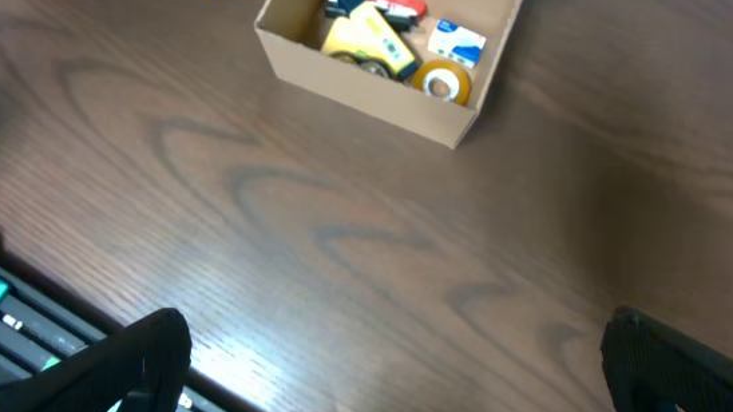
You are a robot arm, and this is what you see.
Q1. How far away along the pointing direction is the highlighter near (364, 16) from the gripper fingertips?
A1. 37.4 cm.

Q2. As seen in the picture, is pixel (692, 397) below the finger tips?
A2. Yes.

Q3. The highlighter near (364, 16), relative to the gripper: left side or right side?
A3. Left.

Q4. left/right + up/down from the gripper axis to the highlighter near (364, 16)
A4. Left 2.7 cm, then up 4.3 cm.

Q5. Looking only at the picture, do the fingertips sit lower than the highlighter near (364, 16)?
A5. Yes.

